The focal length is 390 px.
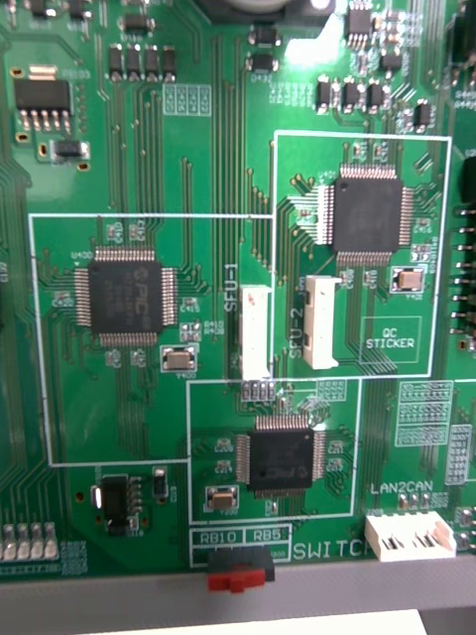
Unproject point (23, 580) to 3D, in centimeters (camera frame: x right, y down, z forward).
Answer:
(-3.3, 4.1, 6.1)

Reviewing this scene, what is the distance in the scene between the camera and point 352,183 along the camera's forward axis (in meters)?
0.054

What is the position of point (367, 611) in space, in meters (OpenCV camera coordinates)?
(0.023, 0.051, 0.067)

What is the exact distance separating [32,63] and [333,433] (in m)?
0.066

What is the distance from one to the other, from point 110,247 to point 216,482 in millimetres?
39

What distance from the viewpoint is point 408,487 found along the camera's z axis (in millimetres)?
63

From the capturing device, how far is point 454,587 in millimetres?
68

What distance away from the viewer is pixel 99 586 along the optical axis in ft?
0.203

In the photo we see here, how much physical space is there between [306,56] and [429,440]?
0.196 feet

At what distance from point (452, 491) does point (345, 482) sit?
1.9 centimetres

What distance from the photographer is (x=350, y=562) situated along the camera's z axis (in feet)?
0.213

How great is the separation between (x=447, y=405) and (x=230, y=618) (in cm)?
5.1

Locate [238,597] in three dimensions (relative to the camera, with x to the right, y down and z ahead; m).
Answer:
(0.001, 0.047, 0.064)

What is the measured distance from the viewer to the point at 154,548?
2.42 inches

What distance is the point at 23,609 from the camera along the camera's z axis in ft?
0.201

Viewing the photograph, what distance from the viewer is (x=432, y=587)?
67 millimetres

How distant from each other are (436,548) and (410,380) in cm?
2.7

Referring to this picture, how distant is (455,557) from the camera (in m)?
0.067
